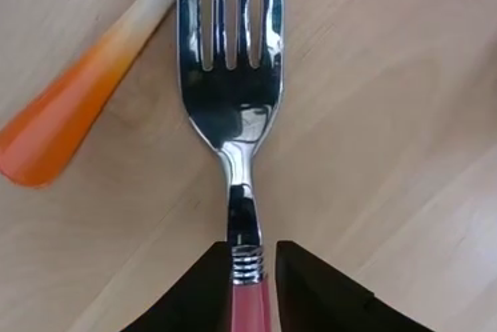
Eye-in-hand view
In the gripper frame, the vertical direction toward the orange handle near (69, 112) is up.
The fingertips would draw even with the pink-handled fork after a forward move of 1.5 cm.
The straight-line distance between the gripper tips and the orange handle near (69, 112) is 5.9 cm.
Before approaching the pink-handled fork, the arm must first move 0.4 cm left and 4.8 cm up.
